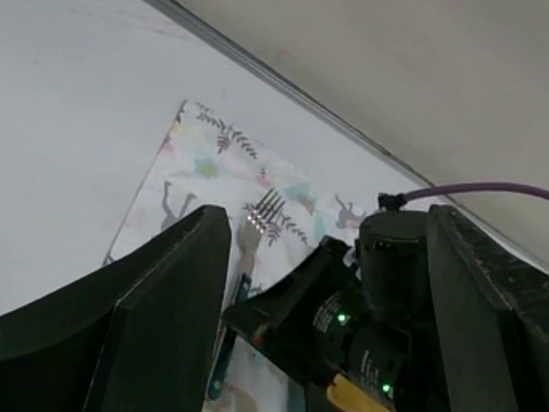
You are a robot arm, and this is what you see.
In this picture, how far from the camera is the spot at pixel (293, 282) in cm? 48.6 centimeters.
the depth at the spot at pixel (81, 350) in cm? 7.5 centimeters.
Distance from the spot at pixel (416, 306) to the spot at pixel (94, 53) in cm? 42.1 centimeters.
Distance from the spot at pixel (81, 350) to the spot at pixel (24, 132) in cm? 49.5 centimeters.
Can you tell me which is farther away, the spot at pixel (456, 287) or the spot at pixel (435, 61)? The spot at pixel (435, 61).
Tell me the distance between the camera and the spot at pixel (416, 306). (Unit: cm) 36.2 centimeters.
